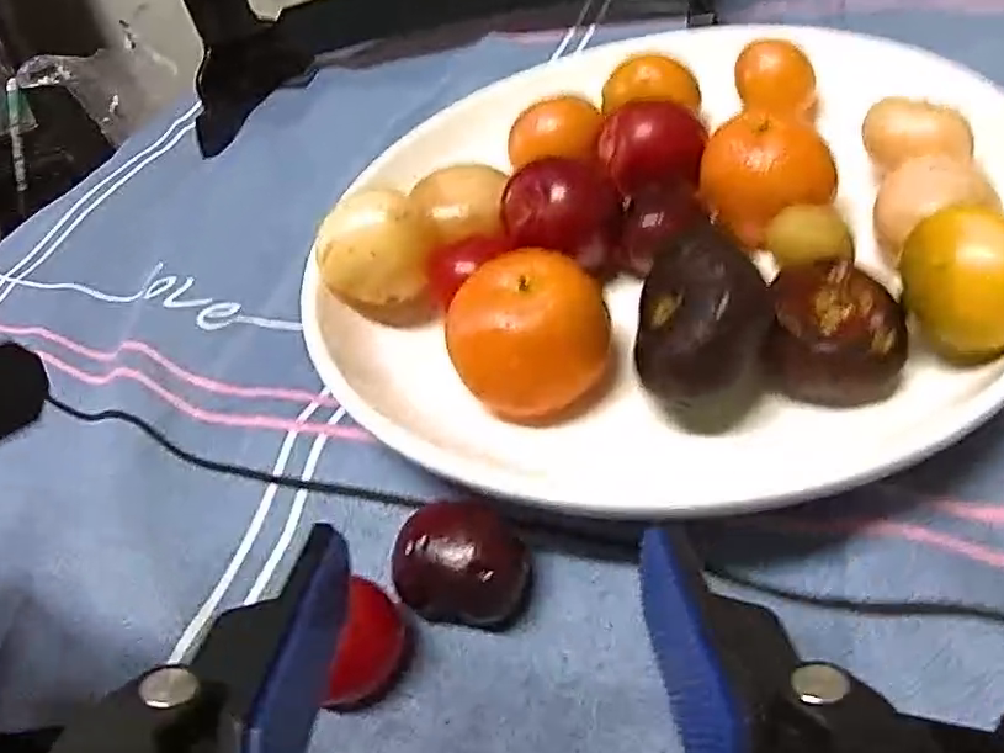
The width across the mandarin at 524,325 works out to 0.044 m.
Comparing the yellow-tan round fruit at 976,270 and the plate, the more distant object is the plate.
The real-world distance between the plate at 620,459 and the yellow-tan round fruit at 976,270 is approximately 0.102 m.
